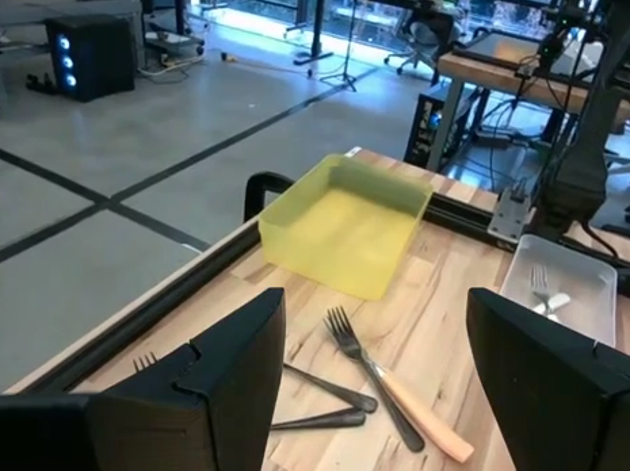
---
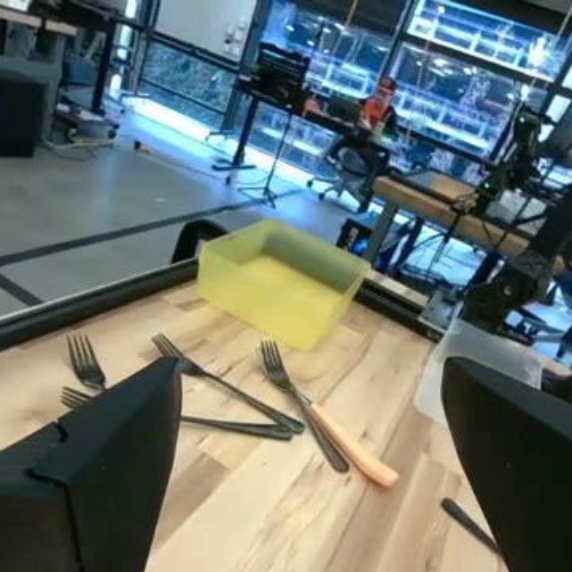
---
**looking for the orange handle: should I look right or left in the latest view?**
right

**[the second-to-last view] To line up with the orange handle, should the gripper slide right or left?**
right

